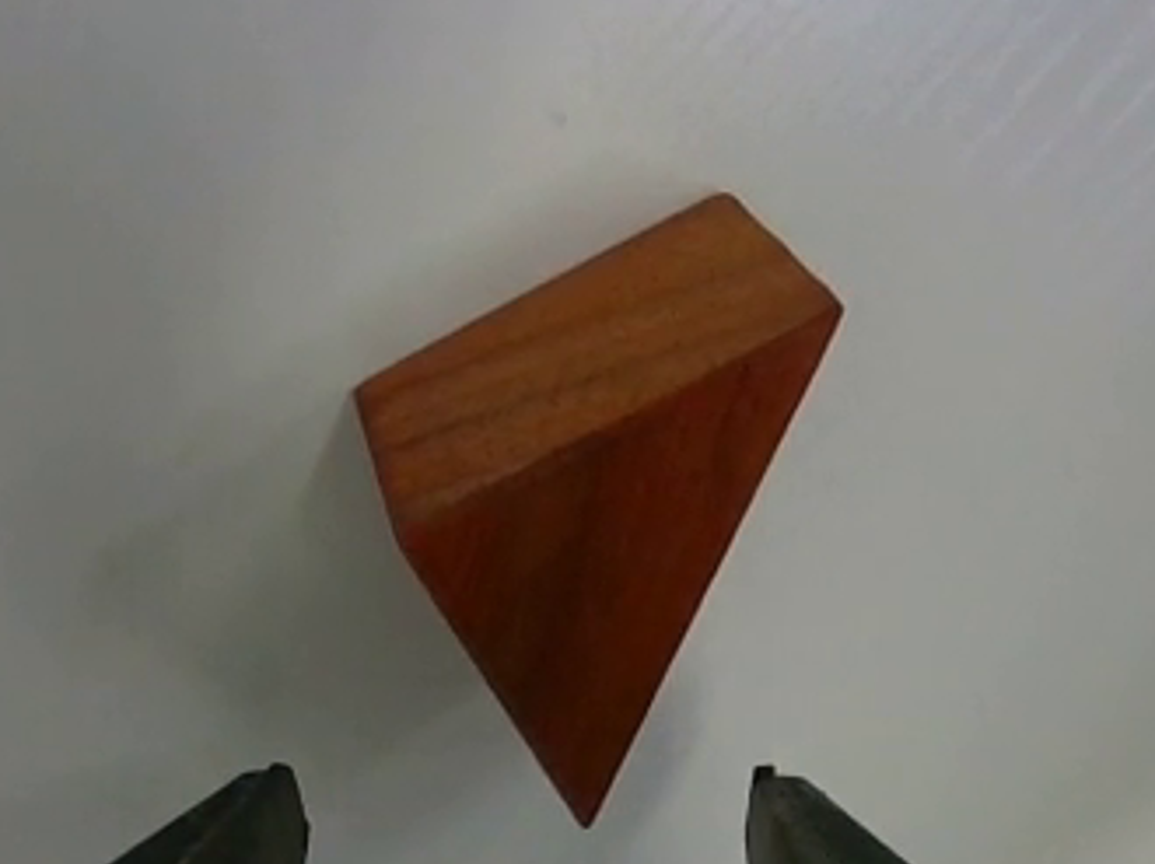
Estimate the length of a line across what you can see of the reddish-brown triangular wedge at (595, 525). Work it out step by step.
True span ≈ 3.6 cm
Endpoints: (449, 620), (807, 388)
Apparent span = √((807 - 449)² + (620 - 388)²) = 427 px
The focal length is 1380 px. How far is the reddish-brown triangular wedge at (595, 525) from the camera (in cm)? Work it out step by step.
Depth = focal length · true span / apparent span = 1380 · 3.6 / 427 = 11.6 cm
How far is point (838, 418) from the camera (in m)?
0.152
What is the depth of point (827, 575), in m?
0.165
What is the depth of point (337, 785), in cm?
16.5
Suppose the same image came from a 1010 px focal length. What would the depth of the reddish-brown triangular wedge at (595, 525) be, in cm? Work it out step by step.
Depth = focal length · true span / apparent span = 1010 · 3.6 / 427 = 8.5 cm
